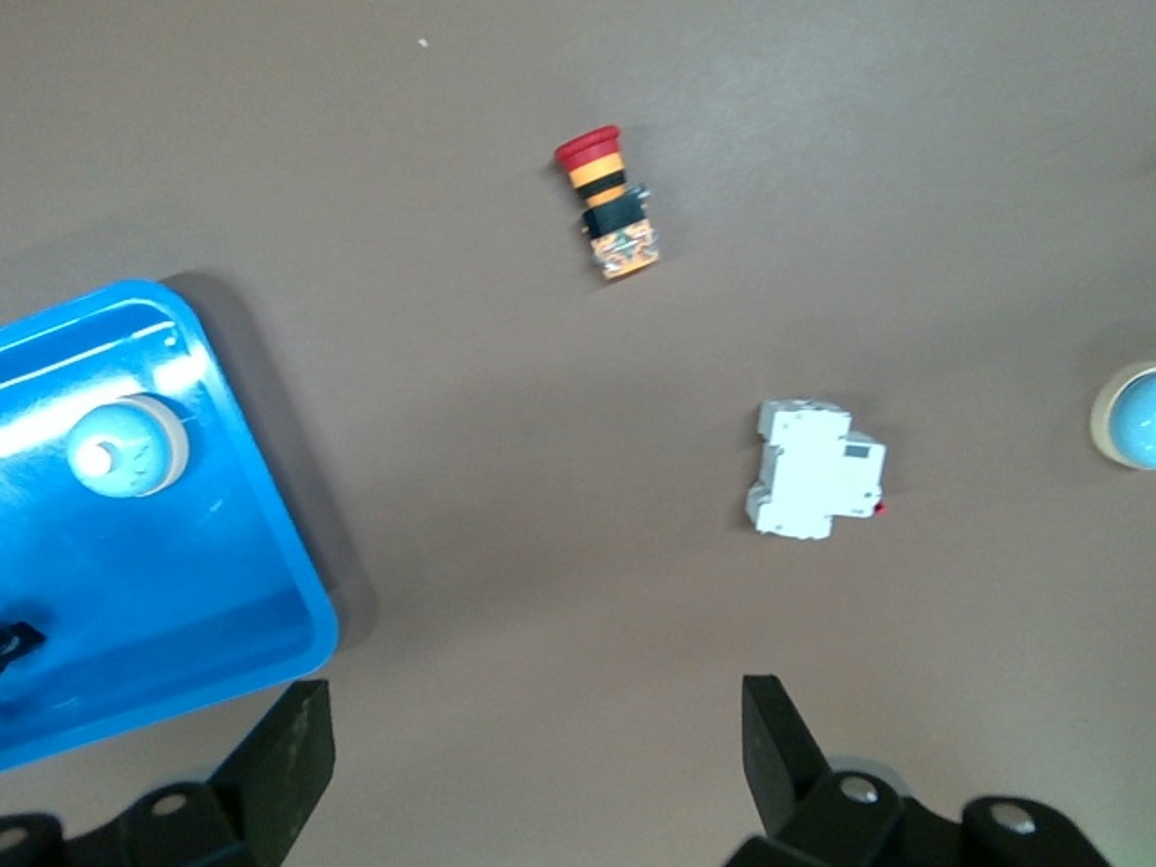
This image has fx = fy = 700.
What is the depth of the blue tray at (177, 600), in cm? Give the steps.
True size ≈ 26.2 cm
Opposite edges: (46, 313), (174, 714)
Size in the image = √((174 - 46)² + (714 - 313)²) = 421 px
Depth = focal length × true size / size in the image = 700 × 26.2 / 421 = 43.6 cm
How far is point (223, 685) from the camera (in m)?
0.450
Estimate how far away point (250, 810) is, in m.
0.114
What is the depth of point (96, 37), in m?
0.393
